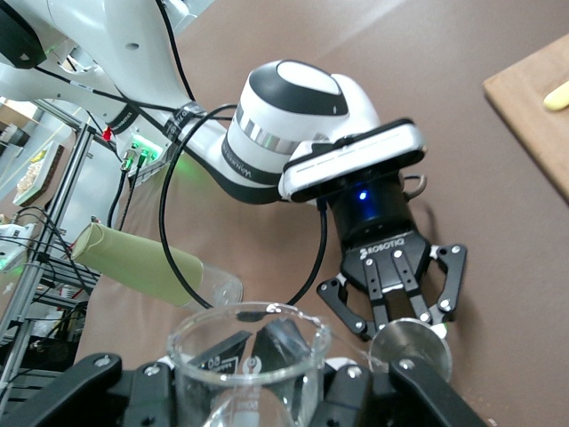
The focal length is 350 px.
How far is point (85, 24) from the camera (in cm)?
34.9
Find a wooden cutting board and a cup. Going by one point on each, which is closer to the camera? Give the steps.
Wooden cutting board: at (516, 91), depth ~ 38.5 cm
Cup: at (247, 359), depth ~ 13.0 cm
Comparison: 13.0 < 38.5
Closer: cup
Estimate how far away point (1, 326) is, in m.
1.14
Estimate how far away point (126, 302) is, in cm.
70.3
